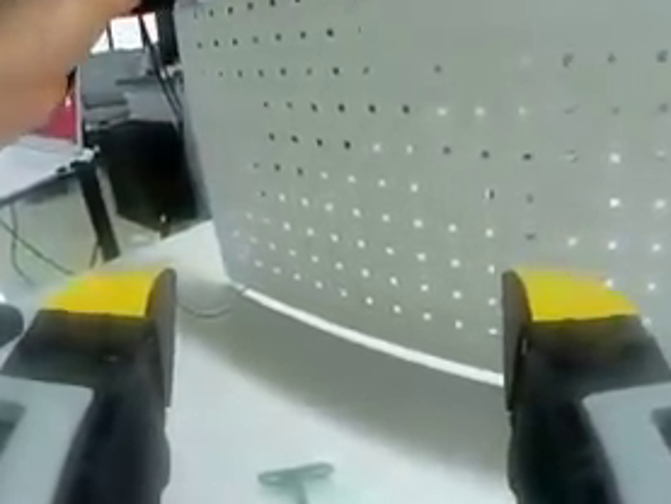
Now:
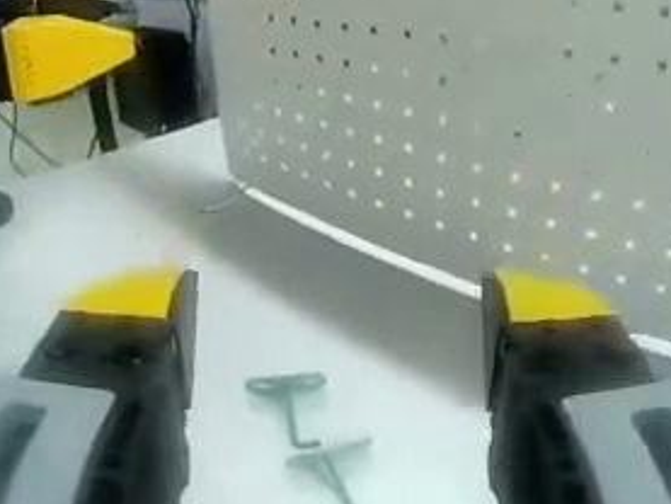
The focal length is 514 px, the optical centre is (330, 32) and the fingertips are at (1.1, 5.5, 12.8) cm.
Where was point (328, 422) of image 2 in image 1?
out of view
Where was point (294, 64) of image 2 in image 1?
[292, 149]
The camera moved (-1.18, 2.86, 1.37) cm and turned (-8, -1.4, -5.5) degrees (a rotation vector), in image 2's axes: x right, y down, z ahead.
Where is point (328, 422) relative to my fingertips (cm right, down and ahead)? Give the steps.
In image 1: out of view, so can't triangulate
Estimated depth ≈ 21.3 cm
Right of the camera ≈ -0.1 cm
Down from the camera ≈ 20.5 cm
Offset = (right, down, depth) − fingertips = (-0.1, 20.5, 21.3) − (1.1, 5.5, 12.8) = (-1.2, 15.0, 8.5) cm
Between the fingers? no
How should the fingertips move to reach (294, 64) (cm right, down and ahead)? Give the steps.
In image 1: (292, 149)
Lens distortion: too large to triangulate
Estimated depth ≈ 39.2 cm
Right of the camera = (x − centre x) × depth / focal length = (294 − 330) × 39.2 / 514 = -2.7 cm
Down from the camera = (y − centre y) × depth / focal length = (64 − 32) × 39.2 / 514 = 2.4 cm
Offset = (right, down, depth) − fingertips = (-2.7, 2.4, 39.2) − (1.1, 5.5, 12.8) = (-3.8, -3.1, 26.4) cm
Between the fingers? no
